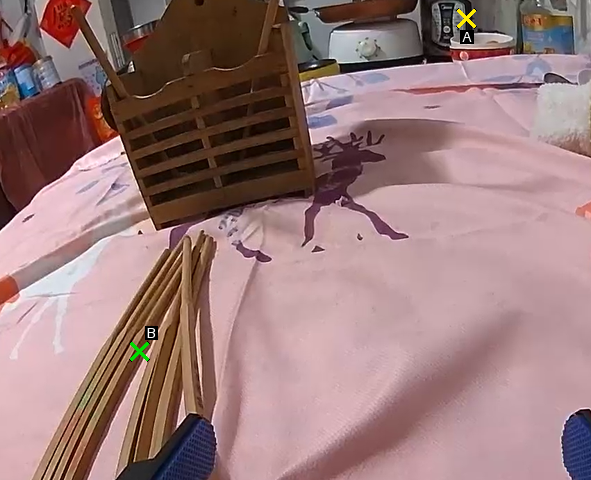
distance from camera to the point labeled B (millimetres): 222
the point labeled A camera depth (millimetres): 803
